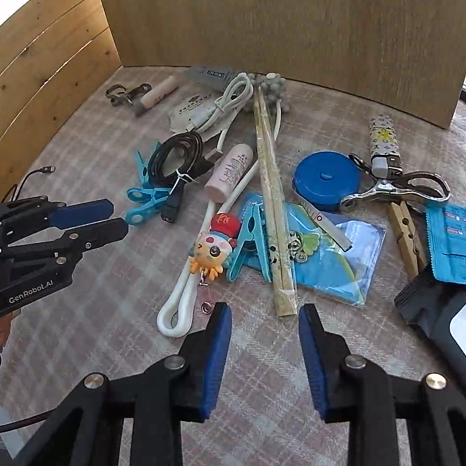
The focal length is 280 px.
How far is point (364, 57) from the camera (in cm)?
20.0
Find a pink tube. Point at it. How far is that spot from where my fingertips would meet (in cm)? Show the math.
Where the fingertips would meet: pixel (266, 314), depth ~ 12.9 cm
Pink tube: pixel (228, 171), depth ~ 20.1 cm
Forward = object depth - fingertip depth = 20.1 - 12.9 = 7.2 cm
Right of the fingertips ~ -2.8 cm
Down from the fingertips ~ -8.7 cm
Distance = sqrt(forward**2 + right**2 + down**2) = sqrt(7.2**2 + (-2.8)**2 + (-8.7)**2) = 11.6 cm
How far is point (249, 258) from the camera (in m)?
0.193
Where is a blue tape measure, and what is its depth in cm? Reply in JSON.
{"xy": [326, 179], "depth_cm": 19.3}
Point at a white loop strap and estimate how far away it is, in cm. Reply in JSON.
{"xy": [192, 290], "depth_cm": 18.4}
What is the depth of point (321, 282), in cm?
17.2
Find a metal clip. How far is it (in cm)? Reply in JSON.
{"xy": [395, 191], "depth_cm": 17.5}
